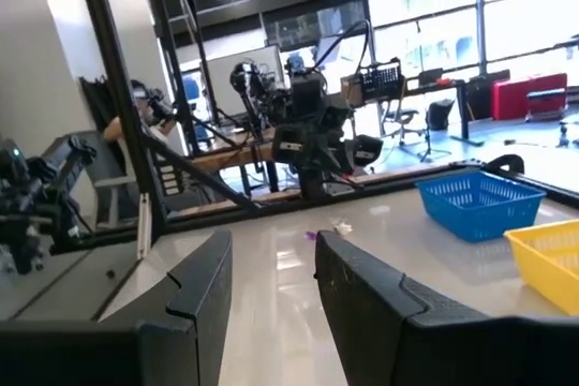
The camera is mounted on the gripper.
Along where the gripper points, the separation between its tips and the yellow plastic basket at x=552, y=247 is 240 mm.
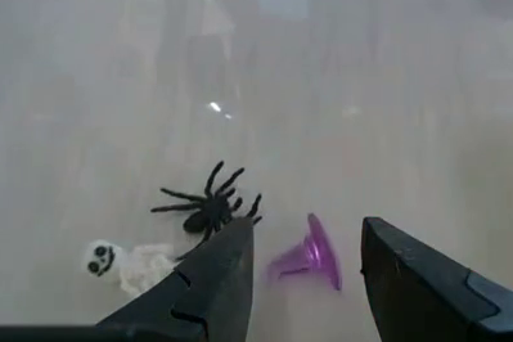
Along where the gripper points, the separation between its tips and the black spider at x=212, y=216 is 26 mm.
